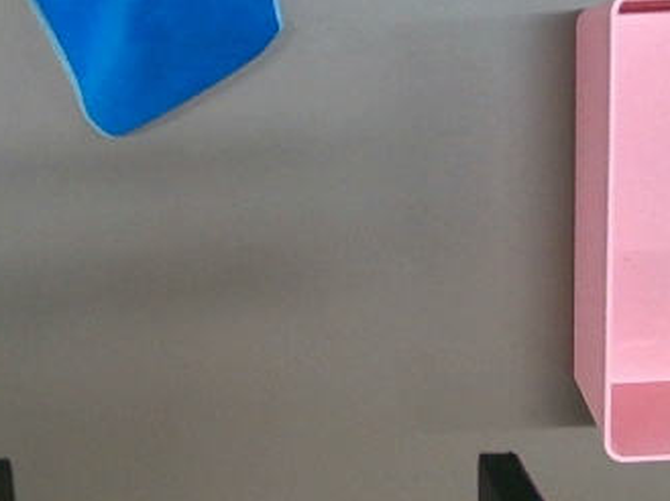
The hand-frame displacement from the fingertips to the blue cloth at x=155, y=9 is 83 mm to the left, 131 mm up and 378 mm forward.
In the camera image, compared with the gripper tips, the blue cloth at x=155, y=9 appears higher.
